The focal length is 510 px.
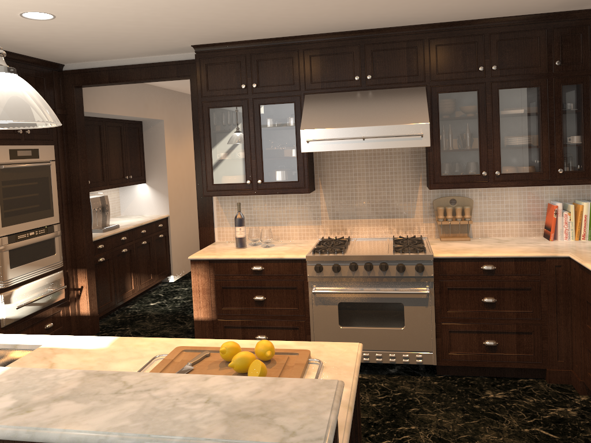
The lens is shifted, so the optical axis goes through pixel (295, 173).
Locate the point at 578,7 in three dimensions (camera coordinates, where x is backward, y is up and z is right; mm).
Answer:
(-3565, 1159, 1977)

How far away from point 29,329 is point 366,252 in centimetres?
285

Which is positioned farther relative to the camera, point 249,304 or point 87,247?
point 87,247

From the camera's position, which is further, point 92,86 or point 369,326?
point 92,86

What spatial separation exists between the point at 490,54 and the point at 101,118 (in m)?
4.21

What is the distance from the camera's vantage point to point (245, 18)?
3410 mm

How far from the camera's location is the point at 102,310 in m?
5.21

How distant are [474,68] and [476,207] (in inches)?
44.1

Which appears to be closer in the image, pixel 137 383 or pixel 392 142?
pixel 137 383

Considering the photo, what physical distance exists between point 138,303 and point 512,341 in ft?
13.4

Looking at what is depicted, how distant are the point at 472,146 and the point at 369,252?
1.12 metres

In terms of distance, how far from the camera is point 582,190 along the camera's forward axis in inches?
157

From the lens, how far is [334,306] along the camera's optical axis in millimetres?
3770

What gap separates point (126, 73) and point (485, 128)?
3132 millimetres

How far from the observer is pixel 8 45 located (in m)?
3.88

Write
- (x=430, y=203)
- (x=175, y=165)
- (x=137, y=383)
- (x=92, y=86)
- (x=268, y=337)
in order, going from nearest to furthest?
(x=137, y=383), (x=268, y=337), (x=430, y=203), (x=92, y=86), (x=175, y=165)

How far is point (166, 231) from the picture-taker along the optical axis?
265 inches

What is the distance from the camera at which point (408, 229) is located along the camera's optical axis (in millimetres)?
4250

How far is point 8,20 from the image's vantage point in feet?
10.5

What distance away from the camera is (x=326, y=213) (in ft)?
14.3

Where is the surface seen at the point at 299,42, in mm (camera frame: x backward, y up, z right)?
(-4033, 1037, 30)

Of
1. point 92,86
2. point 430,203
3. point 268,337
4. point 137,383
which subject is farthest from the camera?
point 92,86

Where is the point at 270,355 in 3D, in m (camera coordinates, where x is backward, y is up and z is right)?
(-1.83, -0.65, -0.09)
